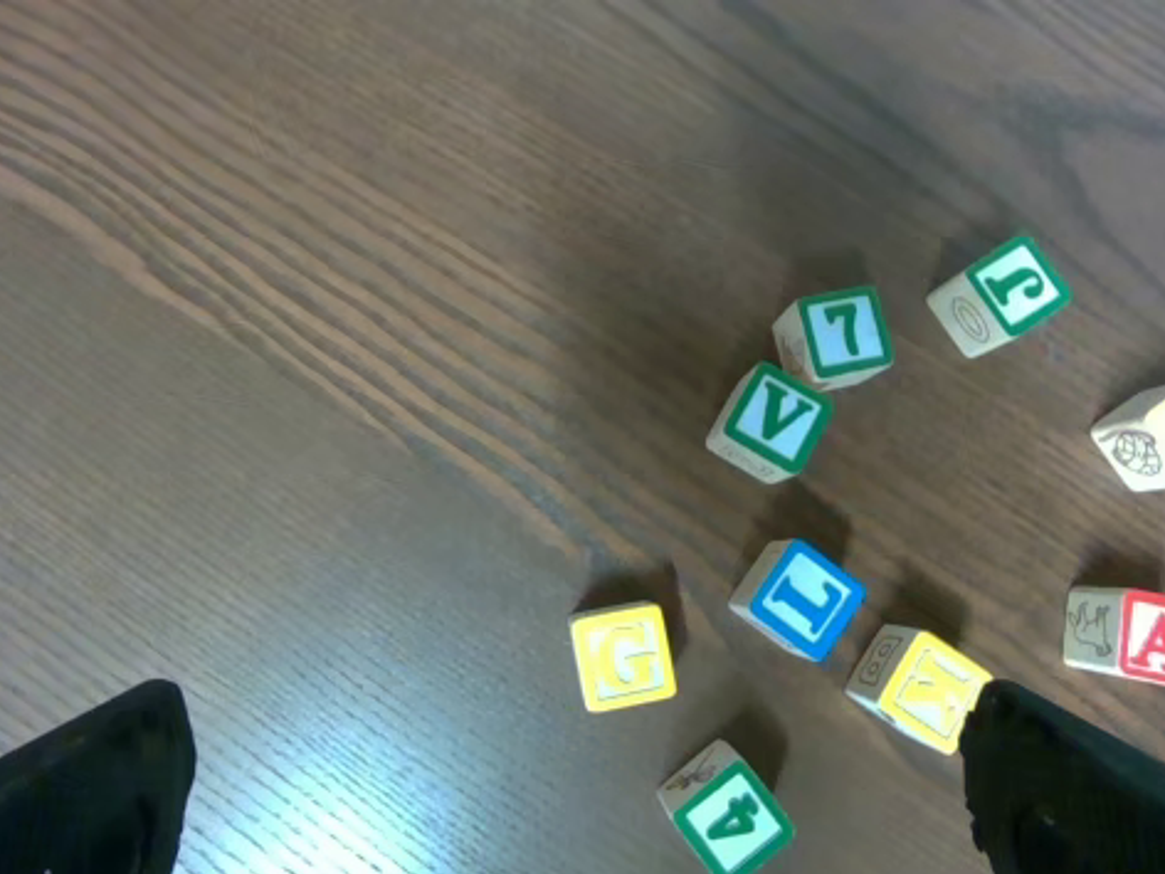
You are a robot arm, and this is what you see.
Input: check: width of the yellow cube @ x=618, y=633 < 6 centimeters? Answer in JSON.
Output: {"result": true}
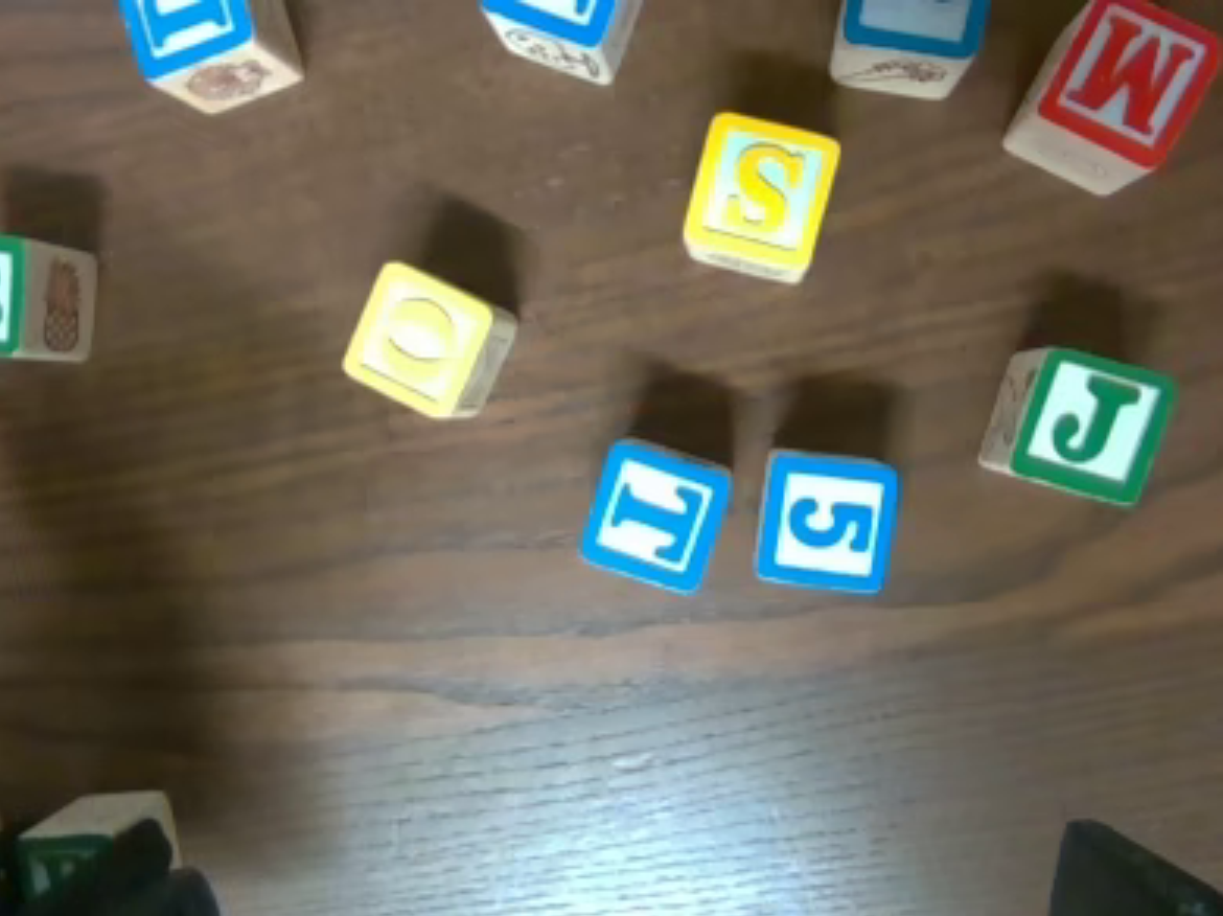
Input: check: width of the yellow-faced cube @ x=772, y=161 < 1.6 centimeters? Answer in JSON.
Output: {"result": false}
